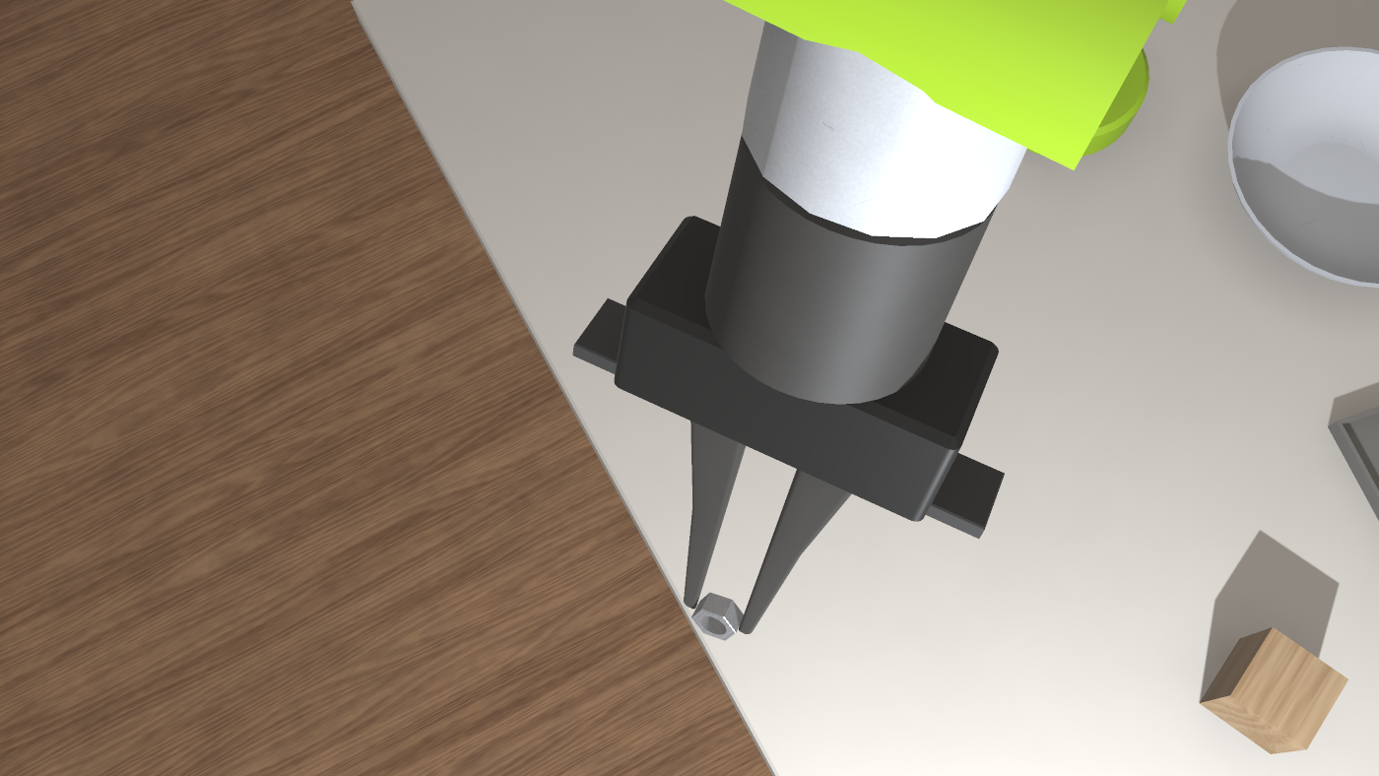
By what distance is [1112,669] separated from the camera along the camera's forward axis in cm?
79.5

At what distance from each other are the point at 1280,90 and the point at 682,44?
16.79 inches

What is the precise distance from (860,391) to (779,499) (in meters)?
0.507

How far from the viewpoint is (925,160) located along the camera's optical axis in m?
0.270

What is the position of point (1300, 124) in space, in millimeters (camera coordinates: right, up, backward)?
(435, 188, -909)

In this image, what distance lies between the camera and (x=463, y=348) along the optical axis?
1.532m

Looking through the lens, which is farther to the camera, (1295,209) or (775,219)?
(1295,209)

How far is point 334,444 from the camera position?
4.905 ft

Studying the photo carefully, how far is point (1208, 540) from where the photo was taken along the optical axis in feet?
2.692

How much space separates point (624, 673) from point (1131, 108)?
0.819 meters

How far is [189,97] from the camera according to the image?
5.413ft

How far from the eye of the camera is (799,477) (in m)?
0.401

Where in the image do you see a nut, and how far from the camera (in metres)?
(717, 616), 0.477 metres

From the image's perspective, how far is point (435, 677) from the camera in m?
1.407

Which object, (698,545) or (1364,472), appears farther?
(1364,472)

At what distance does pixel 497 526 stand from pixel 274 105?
2.090 feet

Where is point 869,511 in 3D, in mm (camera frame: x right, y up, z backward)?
(117, -80, -830)

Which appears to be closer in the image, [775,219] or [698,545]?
[775,219]
